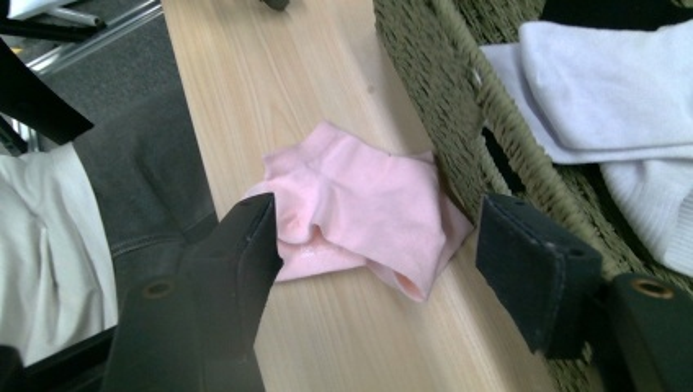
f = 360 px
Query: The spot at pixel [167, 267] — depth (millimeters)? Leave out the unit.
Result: 375
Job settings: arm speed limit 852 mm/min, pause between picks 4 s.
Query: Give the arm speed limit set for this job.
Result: 852 mm/min
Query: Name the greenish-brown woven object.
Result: A basket
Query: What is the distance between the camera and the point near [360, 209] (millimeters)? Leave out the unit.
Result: 247
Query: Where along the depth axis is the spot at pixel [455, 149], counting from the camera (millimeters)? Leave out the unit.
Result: 219
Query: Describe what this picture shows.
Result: A gripper's two dark jaws are positioned around a crumpled pink fabric item on a light wooden surface, beside a woven basket holding white folded fabric items.
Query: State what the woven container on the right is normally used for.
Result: Holding or storing items
